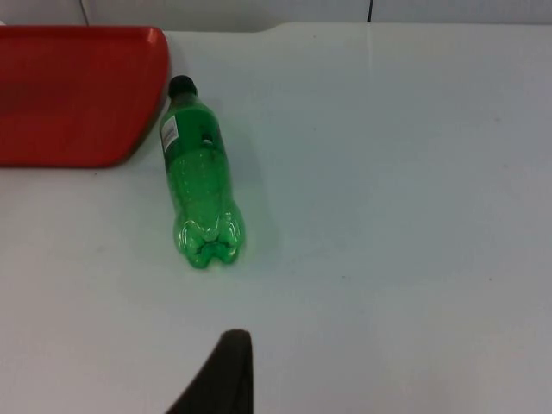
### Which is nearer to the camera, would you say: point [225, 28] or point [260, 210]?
point [260, 210]

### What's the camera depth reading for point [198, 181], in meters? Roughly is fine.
0.47 metres

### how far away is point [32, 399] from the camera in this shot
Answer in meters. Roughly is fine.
0.40 metres

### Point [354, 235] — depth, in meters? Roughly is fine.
0.50 metres

